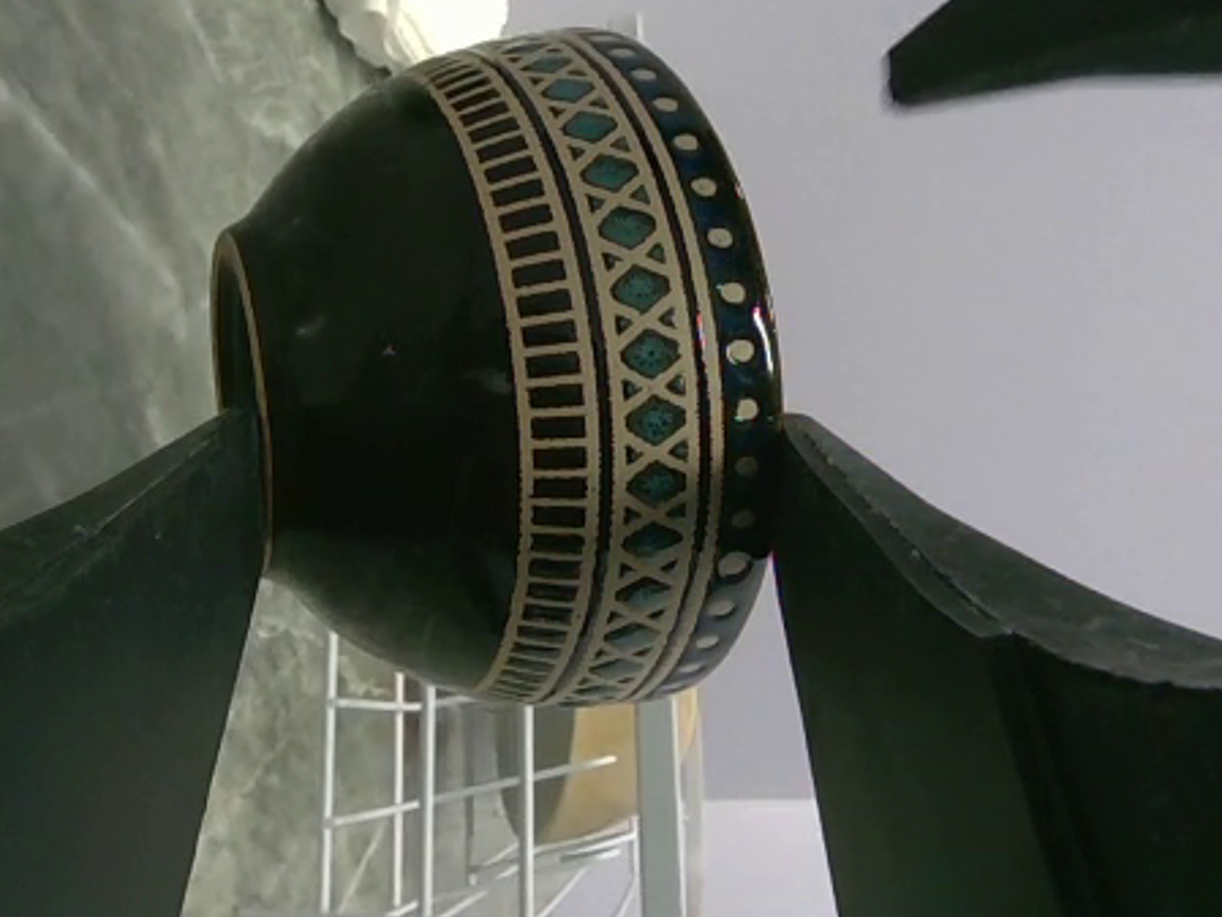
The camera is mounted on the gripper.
Prompt: the patterned bowl located at column 493, row 327 how wide
[cm] A rough figure will do.
Response: 7 cm.

